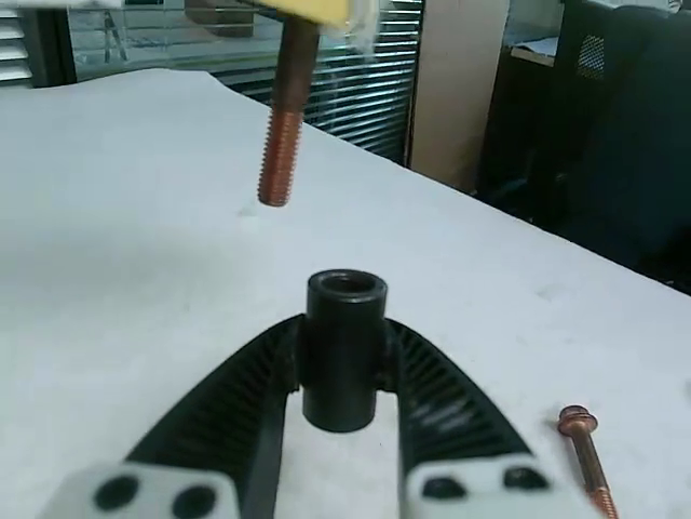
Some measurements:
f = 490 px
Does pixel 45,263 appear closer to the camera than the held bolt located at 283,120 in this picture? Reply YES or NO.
NO
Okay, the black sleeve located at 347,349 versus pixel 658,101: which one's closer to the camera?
the black sleeve located at 347,349
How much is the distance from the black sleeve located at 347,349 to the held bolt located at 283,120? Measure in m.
approximately 0.059 m
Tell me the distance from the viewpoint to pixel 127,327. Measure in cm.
approximately 27.4 cm
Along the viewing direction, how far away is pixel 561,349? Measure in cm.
approximately 32.0 cm
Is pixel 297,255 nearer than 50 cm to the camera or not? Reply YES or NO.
YES
